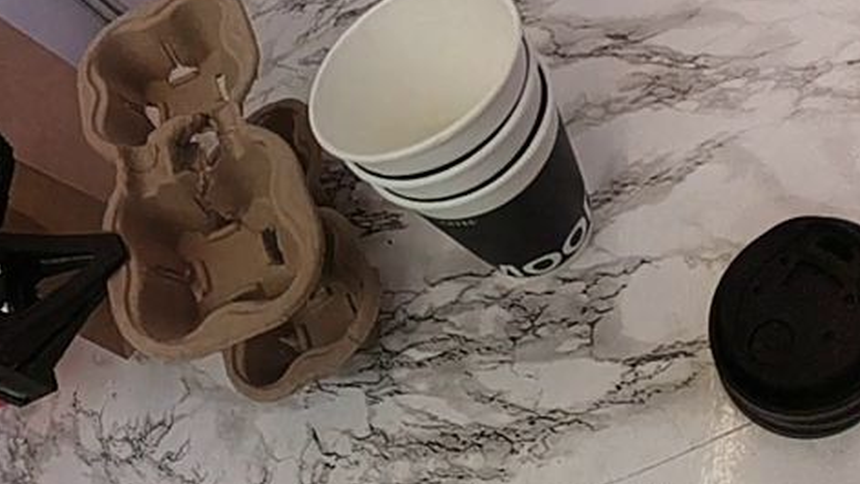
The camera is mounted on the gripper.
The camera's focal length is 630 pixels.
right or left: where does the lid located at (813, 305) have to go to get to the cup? left
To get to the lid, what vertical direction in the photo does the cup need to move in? down
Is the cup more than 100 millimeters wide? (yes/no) no
